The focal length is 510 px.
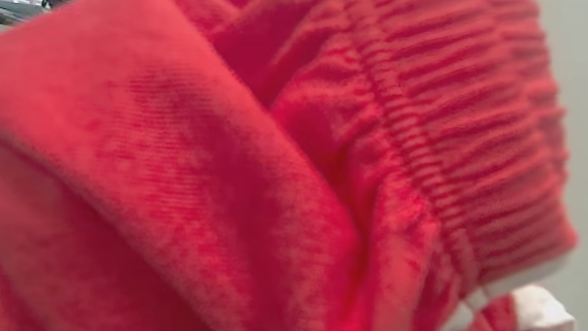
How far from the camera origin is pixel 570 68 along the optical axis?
1.843 ft

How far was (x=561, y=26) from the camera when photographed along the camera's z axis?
565 millimetres

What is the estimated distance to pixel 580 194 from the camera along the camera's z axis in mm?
560

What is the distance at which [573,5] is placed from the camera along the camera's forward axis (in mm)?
559
